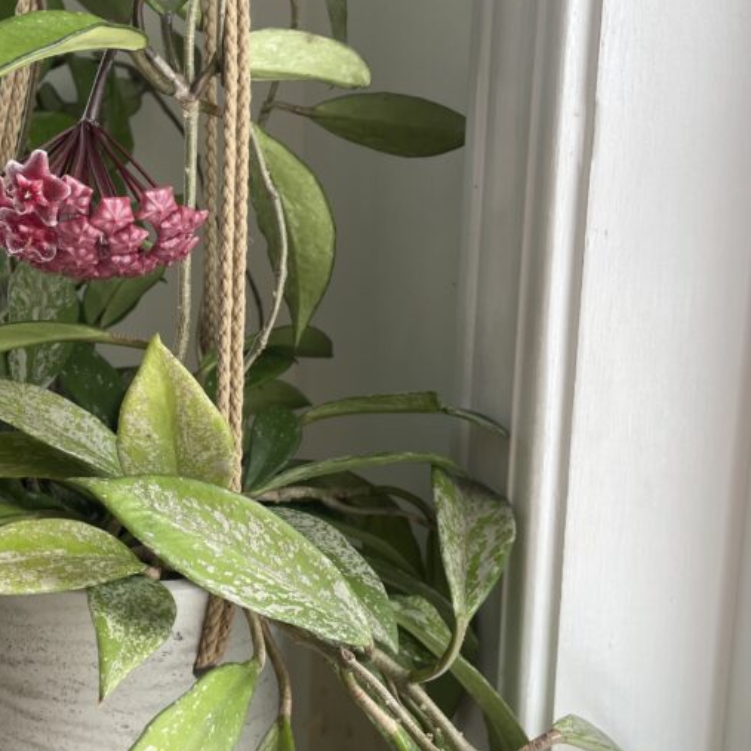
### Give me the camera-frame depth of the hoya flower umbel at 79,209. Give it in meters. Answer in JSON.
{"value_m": 0.743}

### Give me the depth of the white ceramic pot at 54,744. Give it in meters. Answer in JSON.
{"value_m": 0.819}

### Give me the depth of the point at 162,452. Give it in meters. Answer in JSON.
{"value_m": 0.755}

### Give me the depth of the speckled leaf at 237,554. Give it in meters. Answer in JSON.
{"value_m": 0.711}

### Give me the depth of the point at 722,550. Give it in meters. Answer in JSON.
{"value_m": 0.857}

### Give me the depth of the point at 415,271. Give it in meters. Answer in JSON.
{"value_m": 1.025}

